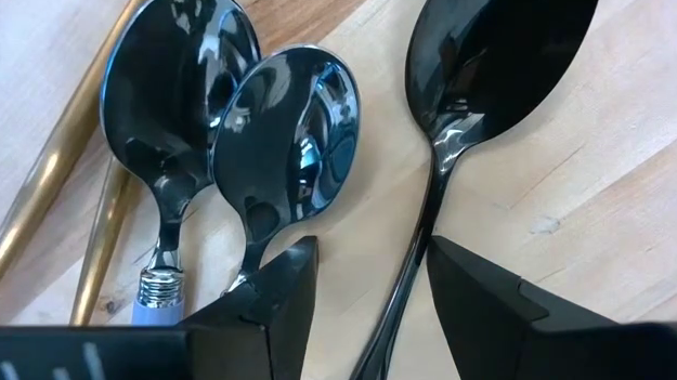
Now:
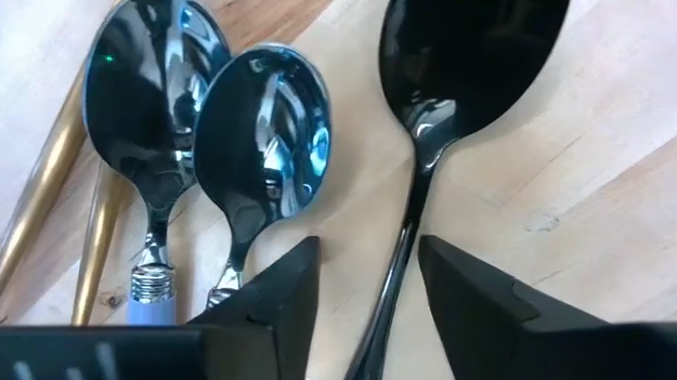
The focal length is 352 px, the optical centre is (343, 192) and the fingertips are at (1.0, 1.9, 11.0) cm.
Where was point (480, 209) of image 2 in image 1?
[489, 212]
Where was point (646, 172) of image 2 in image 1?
[638, 179]
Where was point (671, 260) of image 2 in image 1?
[654, 260]
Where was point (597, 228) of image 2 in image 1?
[593, 231]
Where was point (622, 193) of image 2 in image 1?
[616, 198]
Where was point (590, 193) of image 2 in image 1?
[589, 198]
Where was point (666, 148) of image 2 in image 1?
[657, 158]
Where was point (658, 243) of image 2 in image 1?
[644, 244]
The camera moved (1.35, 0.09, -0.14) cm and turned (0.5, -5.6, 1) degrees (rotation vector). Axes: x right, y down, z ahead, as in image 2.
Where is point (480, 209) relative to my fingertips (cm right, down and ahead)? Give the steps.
Match in image 1: (489, 212)
Lens distortion: small
Corrected for the turn = (489, 212) rotated by (-0.5, 5.6, -1) degrees = (532, 213)
Shift in x = 532 - 480 = 52 px
Pixels from centre = 532 - 343 = 189 px
Depth = (focal length * move right - pixels from centre * move ahead) / shift = (352 * 1.35 - 189 * (-0.14)) / 52 = (475.2 - (-26.46)) / 52 = 501.66 / 52 = 9.6 cm
Right of the camera = (x - centre x) * depth / focal length = (480 - 343) * 9.6 / 352 = 3.7 cm
Down from the camera = (y - centre y) * depth / focal length = (209 - 192) * 9.6 / 352 = 0.5 cm
Offset = (right, down, depth) - fingertips = (3.7, 0.5, 9.6) - (1.0, 1.9, 11.0) = (2.7, -1.4, -1.4) cm
Between the fingers? maybe
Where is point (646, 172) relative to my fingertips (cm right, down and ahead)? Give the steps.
Match in image 1: (638, 179)
Lens distortion: small
Corrected for the turn = (638, 179) rotated by (-0.5, 5.6, -1) degrees = (702, 175)
Shift in x = 702 - 646 = 56 px
Pixels from centre = 702 - 343 = 359 px
Depth = (focal length * move right - pixels from centre * move ahead) / shift = (352 * 1.35 - 359 * (-0.14)) / 56 = (475.2 - (-50.26)) / 56 = 525.46 / 56 = 9.4 cm
Right of the camera = (x - centre x) * depth / focal length = (646 - 343) * 9.4 / 352 = 8.1 cm
Down from the camera = (y - centre y) * depth / focal length = (172 - 192) * 9.4 / 352 = -0.5 cm
Offset = (right, down, depth) - fingertips = (8.1, -0.5, 9.4) - (1.0, 1.9, 11.0) = (7.1, -2.4, -1.6) cm
Between the fingers? no
